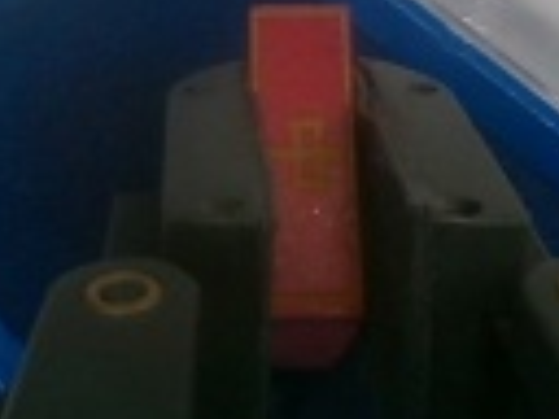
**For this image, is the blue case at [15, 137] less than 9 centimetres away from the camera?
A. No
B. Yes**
A

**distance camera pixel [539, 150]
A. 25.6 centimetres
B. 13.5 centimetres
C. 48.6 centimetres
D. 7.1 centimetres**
B

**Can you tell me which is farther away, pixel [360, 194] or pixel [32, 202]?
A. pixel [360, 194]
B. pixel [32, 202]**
B

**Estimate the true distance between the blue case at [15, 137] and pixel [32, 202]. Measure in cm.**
1.0 centimetres

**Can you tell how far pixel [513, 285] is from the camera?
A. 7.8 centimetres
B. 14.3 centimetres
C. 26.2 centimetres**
A

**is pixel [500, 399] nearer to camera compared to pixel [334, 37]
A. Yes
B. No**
A

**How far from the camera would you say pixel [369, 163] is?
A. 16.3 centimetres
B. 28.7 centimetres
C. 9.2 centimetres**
C

